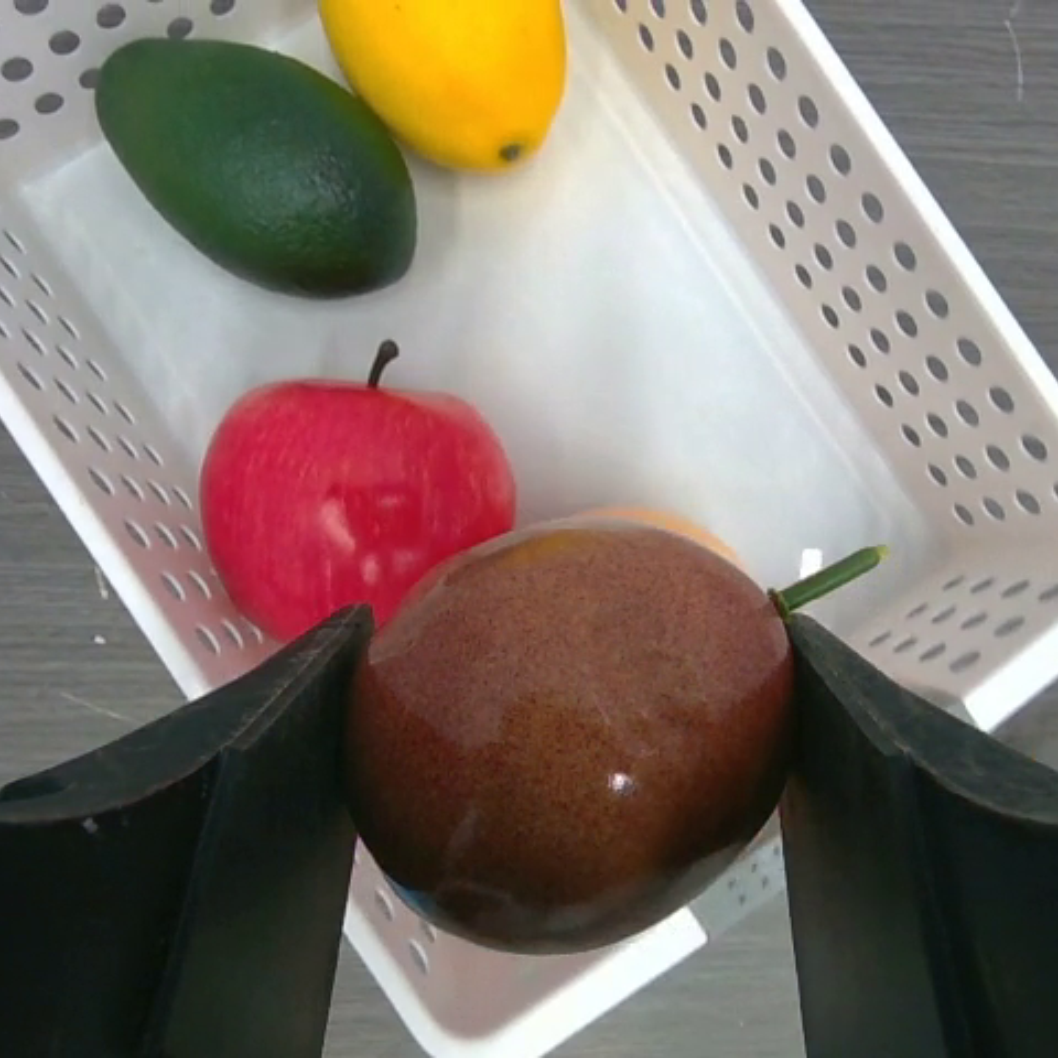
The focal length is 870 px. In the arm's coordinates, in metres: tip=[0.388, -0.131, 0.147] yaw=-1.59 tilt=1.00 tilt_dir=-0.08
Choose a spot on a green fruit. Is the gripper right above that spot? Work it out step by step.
Green fruit: at (261, 159)
Spot straight below the gripper: (565, 630)
Error right in the image: about -0.074 m
Error up in the image: about 0.119 m
Image right, in the arm's axes = (cos(yaw), sin(yaw)) = (cos(-1.59), sin(-1.59)) = (-0.019, -1.000)
Image up, in the arm's axes = (-sin(yaw), cos(yaw)) = (1.000, -0.019)
Move = error right * image right + error up * image up = -0.074 * (-0.019, -1.000) + 0.119 * (1.000, -0.019) = (0.120, 0.072) m
Target = tip + move = (0.388, -0.131) + (0.120, 0.072) = (0.508, -0.059) m
Distance to move = sqrt(0.120^2 + 0.072^2) = 0.140 m
Lined up (within 0.02 m)? 0.140 >= 0.02, so no
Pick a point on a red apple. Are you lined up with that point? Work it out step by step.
Red apple: at (340, 486)
Spot straight below the gripper: (565, 630)
Error right in the image: about -0.048 m
Error up in the image: about 0.032 m
Image right, in the arm's axes = (cos(yaw), sin(yaw)) = (cos(-1.59), sin(-1.59)) = (-0.019, -1.000)
Image up, in the arm's axes = (-sin(yaw), cos(yaw)) = (1.000, -0.019)
Move = error right * image right + error up * image up = -0.048 * (-0.019, -1.000) + 0.032 * (1.000, -0.019) = (0.033, 0.047) m
Target = tip + move = (0.388, -0.131) + (0.033, 0.047) = (0.421, -0.084) m
Distance to move = sqrt(0.033^2 + 0.047^2) = 0.057 m
Lined up (within 0.02 m)? 0.057 >= 0.02, so no
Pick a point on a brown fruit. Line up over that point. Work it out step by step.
Brown fruit: at (569, 726)
Spot straight below the gripper: (565, 630)
Error right in the image: about -0.004 m
Error up in the image: about -0.011 m
Image right, in the arm's axes = (cos(yaw), sin(yaw)) = (cos(-1.59), sin(-1.59)) = (-0.019, -1.000)
Image up, in the arm's axes = (-sin(yaw), cos(yaw)) = (1.000, -0.019)
Move = error right * image right + error up * image up = -0.004 * (-0.019, -1.000) + (-0.011) * (1.000, -0.019) = (-0.011, 0.004) m
Target = tip + move = (0.388, -0.131) + (-0.011, 0.004) = (0.377, -0.127) m
Distance to move = sqrt((-0.011)^2 + 0.004^2) = 0.012 m
Lined up already (within 0.02 m)? 0.012 < 0.02, so yes
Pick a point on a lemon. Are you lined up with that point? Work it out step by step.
Lemon: at (461, 78)
Spot straight below the gripper: (565, 630)
Error right in the image: about -0.024 m
Error up in the image: about 0.145 m
Image right, in the arm's axes = (cos(yaw), sin(yaw)) = (cos(-1.59), sin(-1.59)) = (-0.019, -1.000)
Image up, in the arm's axes = (-sin(yaw), cos(yaw)) = (1.000, -0.019)
Move = error right * image right + error up * image up = -0.024 * (-0.019, -1.000) + 0.145 * (1.000, -0.019) = (0.145, 0.021) m
Target = tip + move = (0.388, -0.131) + (0.145, 0.021) = (0.533, -0.110) m
Distance to move = sqrt(0.145^2 + 0.021^2) = 0.147 m
Lined up (within 0.02 m)? 0.147 >= 0.02, so no
